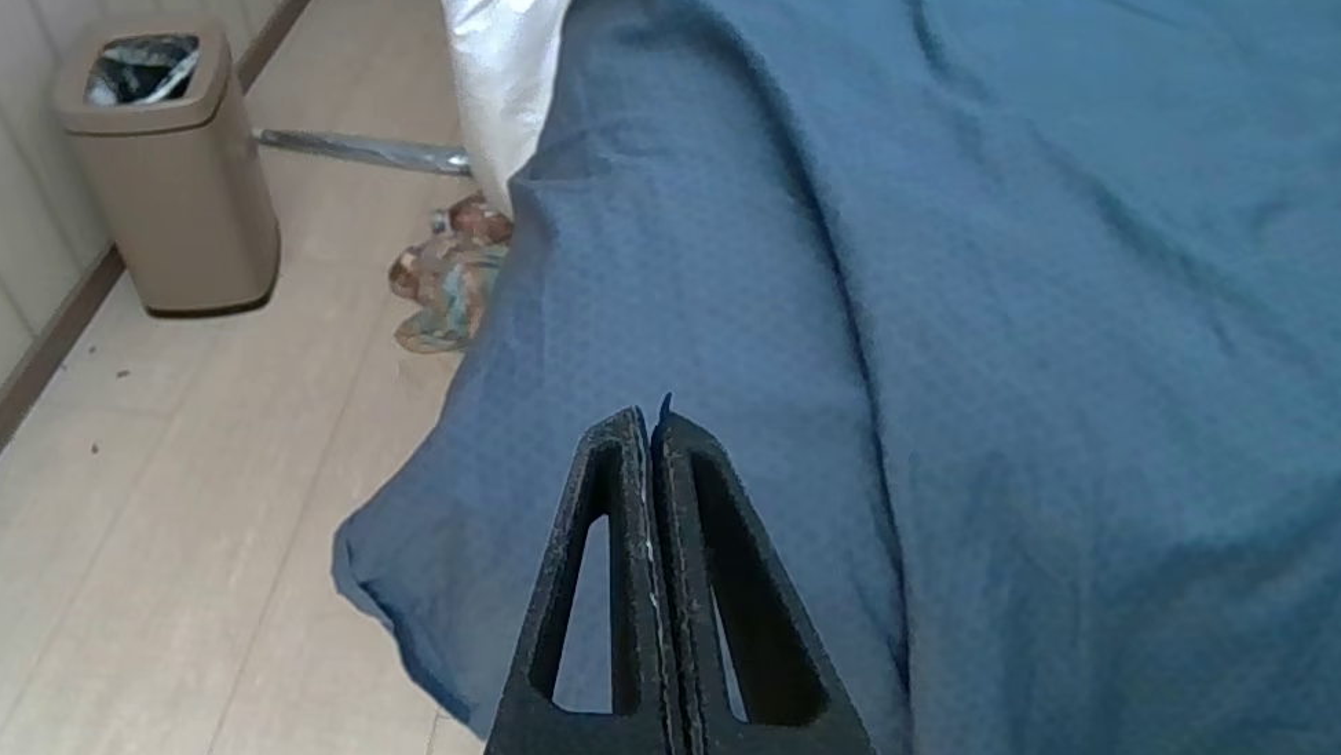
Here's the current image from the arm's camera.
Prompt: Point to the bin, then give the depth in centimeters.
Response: <167, 172>, 109.7 cm

